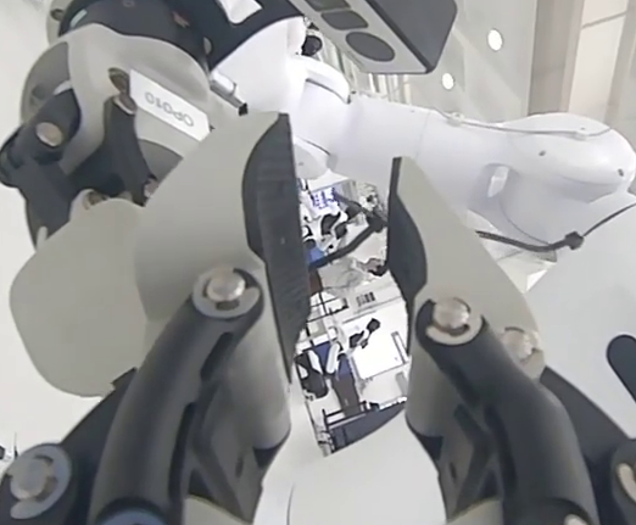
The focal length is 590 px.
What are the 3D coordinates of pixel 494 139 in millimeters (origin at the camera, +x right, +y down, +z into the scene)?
(171, -118, 548)

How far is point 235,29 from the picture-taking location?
24.0 centimetres

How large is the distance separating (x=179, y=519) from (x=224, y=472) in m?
0.01

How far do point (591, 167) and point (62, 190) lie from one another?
481 mm

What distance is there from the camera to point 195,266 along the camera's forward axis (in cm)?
10.1

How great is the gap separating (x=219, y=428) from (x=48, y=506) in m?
0.02

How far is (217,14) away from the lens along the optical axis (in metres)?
0.23

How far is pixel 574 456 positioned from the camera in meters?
0.07

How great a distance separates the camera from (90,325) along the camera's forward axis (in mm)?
160

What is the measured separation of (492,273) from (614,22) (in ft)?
16.24

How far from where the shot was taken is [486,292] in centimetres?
9.4

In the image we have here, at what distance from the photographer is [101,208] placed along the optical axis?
15.7 centimetres

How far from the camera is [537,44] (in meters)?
4.83

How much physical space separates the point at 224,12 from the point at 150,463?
0.21 m

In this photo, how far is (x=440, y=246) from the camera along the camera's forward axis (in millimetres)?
101

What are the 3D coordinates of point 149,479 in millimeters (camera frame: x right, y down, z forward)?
(-19, 24, 70)

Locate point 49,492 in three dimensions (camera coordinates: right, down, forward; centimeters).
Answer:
(-3.2, 2.7, 7.4)
